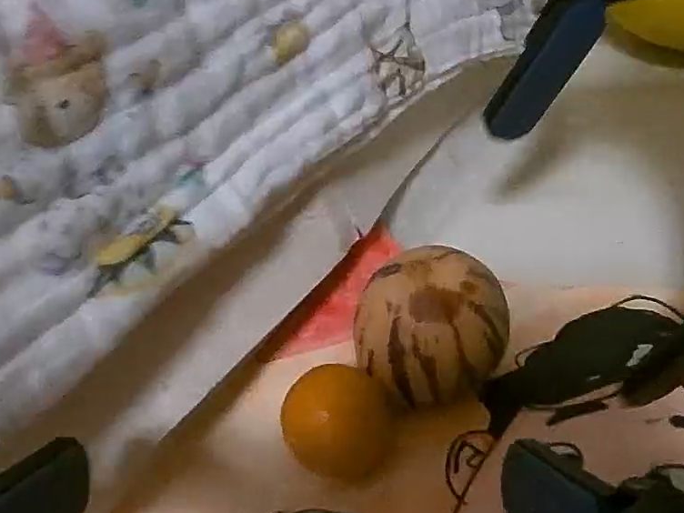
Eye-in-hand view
Operator: Which of these is longer in real life, the brown striped fruit at x=432, y=322 or the small orange fruit at x=336, y=416?
Robot: brown striped fruit
Operator: Tell me if the small orange fruit at x=336, y=416 is up or down from the brown striped fruit at x=432, y=322 in this photo.
Robot: down
